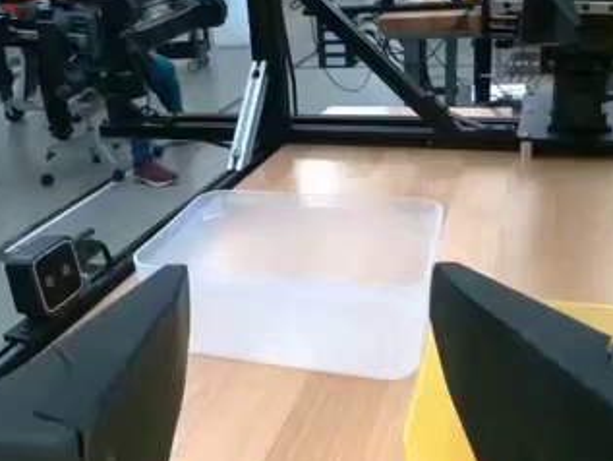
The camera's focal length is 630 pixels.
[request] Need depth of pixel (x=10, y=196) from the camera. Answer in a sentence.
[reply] Its depth is about 320.9cm.
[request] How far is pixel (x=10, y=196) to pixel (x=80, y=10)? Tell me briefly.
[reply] 272.8cm or so.
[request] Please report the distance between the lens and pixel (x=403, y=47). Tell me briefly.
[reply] About 226.7cm from the camera.
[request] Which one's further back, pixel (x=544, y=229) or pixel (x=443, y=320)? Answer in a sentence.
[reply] My answer is pixel (x=544, y=229).
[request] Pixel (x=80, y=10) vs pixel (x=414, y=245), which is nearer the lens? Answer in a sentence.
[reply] Pixel (x=414, y=245) is closer to the camera.
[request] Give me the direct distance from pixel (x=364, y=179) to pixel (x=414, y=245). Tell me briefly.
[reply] Just about 20.7cm.
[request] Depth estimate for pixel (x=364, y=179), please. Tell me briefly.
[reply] Maybe 68.6cm.
